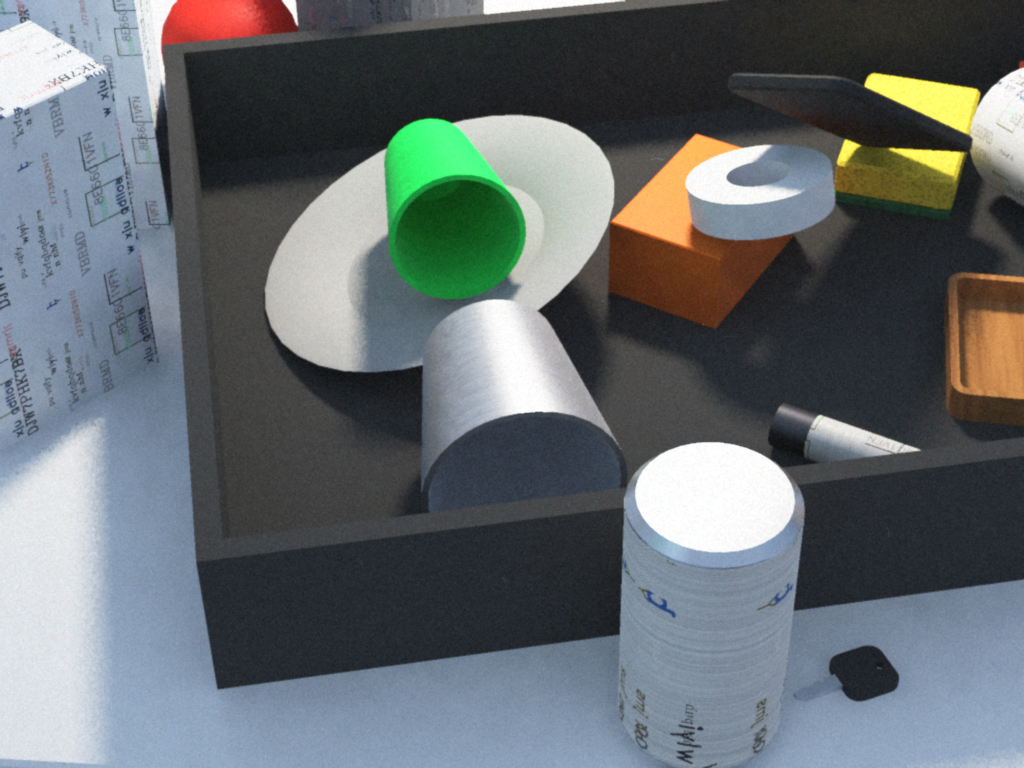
**Question:** What distance separates the point at (80, 442) from the camera?
**Answer:** Measured from the camera, the point at (80, 442) is 92 cm away.

**Question:** Measure the straight-line distance from the can located at (707, 603) to the sponge located at (908, 169).
**Answer:** A string stretched from the can located at (707, 603) to the sponge located at (908, 169) would measure 41 cm.

**Question:** What's the depth to the box located at (678, 251)?
**Answer:** Looking through the camera, the box located at (678, 251) is about 96 cm away.

**Question:** I need to know: is the sponge located at (908, 169) over 200 cm from the camera?
**Answer:** no

**Question:** Please report the distance between the lens and the can located at (707, 603).
**Answer:** The can located at (707, 603) appears at a camera distance of 70 cm.

